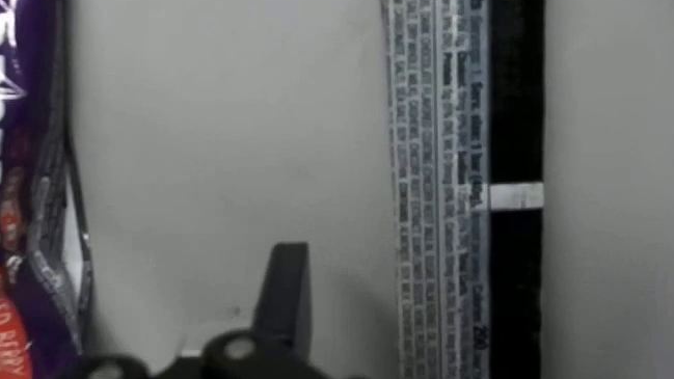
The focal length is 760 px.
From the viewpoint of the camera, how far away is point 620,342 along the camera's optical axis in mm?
200

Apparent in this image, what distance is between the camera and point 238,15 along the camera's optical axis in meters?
0.20

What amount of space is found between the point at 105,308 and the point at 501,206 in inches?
4.80

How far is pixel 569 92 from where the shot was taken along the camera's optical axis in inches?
7.35

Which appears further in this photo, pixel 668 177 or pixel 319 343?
pixel 319 343

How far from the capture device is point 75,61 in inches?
8.16

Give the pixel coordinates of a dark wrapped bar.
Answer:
(462, 129)

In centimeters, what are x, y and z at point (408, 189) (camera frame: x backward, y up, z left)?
(-17.9, 0.0, -1.7)

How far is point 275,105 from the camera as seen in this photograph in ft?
0.66

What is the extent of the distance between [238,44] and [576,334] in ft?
0.39

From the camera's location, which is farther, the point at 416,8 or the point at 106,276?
the point at 106,276

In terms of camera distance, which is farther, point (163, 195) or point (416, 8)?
point (163, 195)

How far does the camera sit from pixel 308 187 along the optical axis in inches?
8.06

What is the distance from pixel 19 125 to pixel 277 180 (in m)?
0.07

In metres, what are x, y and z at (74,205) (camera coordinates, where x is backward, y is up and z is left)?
(-0.217, -0.004, 0.074)

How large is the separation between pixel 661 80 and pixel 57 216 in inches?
6.45

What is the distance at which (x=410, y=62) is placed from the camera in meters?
0.17

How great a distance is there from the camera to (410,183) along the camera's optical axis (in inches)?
7.01
